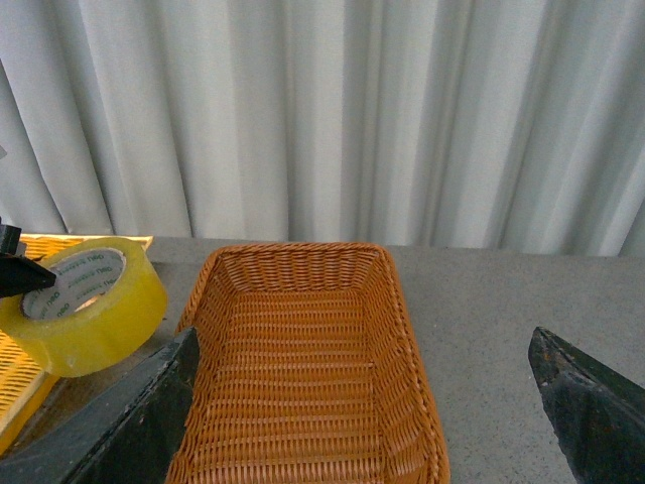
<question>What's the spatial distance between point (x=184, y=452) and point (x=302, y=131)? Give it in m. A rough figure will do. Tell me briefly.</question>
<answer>The real-world distance between point (x=184, y=452) and point (x=302, y=131) is approximately 0.45 meters.</answer>
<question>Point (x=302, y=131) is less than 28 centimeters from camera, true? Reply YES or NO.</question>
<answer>NO</answer>
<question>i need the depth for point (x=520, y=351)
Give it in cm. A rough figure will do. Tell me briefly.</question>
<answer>The range from the camera to point (x=520, y=351) is 47 centimeters.</answer>
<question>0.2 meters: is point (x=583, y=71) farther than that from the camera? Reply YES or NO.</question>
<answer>YES</answer>
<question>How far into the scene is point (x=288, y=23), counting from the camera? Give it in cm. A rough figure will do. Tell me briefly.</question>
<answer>Point (x=288, y=23) is at a depth of 53 centimeters.</answer>
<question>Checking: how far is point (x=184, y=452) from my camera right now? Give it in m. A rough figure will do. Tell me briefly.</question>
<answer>In camera coordinates, point (x=184, y=452) has a depth of 0.34 meters.</answer>
